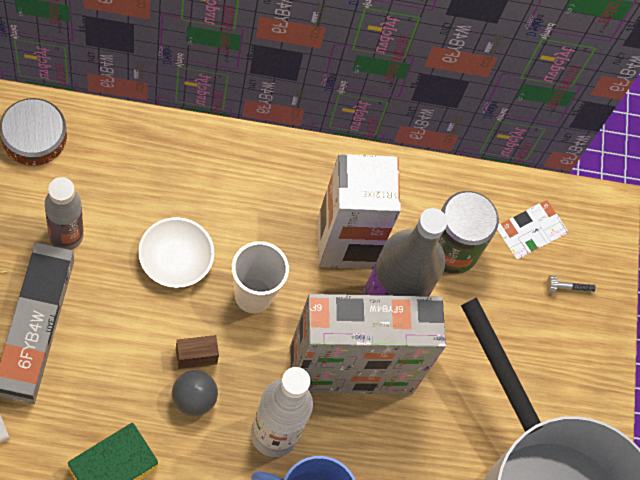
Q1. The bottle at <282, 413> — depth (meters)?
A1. around 1.54 m

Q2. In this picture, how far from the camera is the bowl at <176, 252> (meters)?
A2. around 1.77 m

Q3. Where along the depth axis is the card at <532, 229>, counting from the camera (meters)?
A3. around 1.85 m

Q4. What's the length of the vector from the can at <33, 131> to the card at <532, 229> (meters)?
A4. around 0.67 m

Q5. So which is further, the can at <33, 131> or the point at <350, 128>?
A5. the point at <350, 128>

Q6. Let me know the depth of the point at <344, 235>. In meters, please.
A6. around 1.69 m

